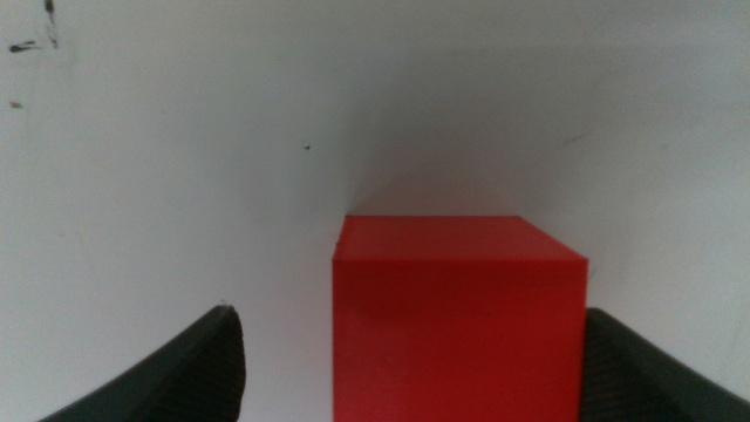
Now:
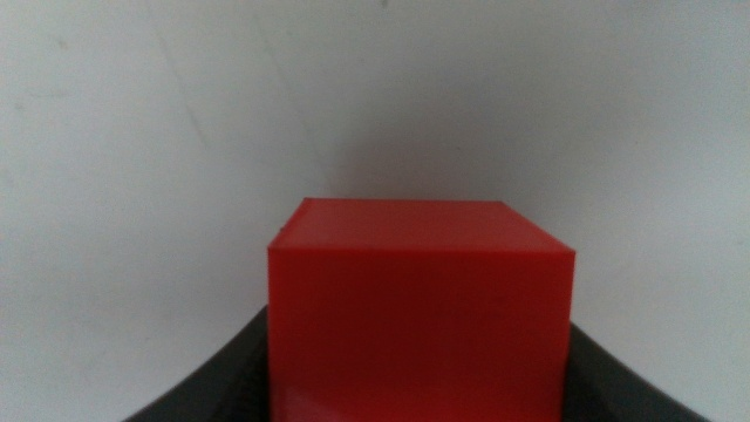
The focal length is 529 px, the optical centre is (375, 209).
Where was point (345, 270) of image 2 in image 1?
moved
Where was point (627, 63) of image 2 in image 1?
out of view
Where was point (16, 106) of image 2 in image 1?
out of view
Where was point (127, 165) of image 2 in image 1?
out of view
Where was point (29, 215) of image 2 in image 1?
out of view
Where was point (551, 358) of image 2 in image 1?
on the gripper
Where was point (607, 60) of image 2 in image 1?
out of view
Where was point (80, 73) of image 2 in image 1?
out of view
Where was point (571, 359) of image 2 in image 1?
on the gripper
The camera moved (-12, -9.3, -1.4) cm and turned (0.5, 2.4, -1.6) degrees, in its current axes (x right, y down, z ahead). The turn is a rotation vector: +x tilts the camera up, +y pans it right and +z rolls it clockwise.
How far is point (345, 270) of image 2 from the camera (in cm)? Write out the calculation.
Same point in image 1: it moved, so can't triangulate
Depth ~ 9.1 cm
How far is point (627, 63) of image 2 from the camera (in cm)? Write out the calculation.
Same point in image 1: out of view, so can't triangulate
Depth ~ 14.6 cm
